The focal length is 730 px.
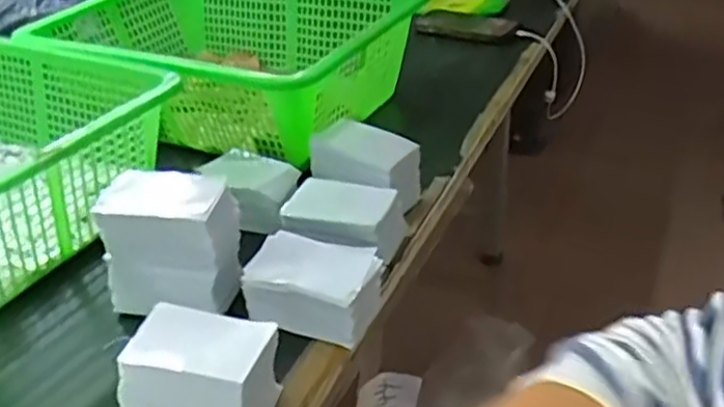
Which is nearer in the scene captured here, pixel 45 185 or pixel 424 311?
pixel 45 185

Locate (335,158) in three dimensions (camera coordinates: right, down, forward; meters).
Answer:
(-0.024, -0.042, 0.669)

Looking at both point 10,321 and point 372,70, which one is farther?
point 372,70

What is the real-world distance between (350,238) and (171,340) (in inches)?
7.09

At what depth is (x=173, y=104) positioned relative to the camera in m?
0.763

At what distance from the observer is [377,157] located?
2.147ft

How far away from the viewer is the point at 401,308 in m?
1.406

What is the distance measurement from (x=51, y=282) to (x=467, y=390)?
37.59 inches

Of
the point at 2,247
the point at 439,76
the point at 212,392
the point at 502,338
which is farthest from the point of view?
the point at 502,338

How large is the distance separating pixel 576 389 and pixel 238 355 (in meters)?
0.206

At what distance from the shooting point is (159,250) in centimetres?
53.4

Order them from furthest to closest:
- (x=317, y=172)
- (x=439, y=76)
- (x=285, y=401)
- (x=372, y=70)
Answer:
(x=439, y=76)
(x=372, y=70)
(x=317, y=172)
(x=285, y=401)

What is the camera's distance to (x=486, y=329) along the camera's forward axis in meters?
1.384

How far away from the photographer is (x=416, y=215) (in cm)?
67.1

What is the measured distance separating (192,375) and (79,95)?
0.420 metres

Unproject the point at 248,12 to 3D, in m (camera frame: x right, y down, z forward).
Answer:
(-0.151, -0.252, 0.963)

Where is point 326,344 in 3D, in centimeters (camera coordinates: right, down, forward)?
(-2.6, 10.2, 52.9)

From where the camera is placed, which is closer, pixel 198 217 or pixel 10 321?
pixel 198 217

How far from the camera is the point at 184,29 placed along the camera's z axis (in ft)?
3.306

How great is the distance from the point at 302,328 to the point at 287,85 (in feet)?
0.772

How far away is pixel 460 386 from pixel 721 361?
3.762 ft

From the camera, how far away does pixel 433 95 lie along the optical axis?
0.988 m

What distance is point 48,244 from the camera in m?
0.602
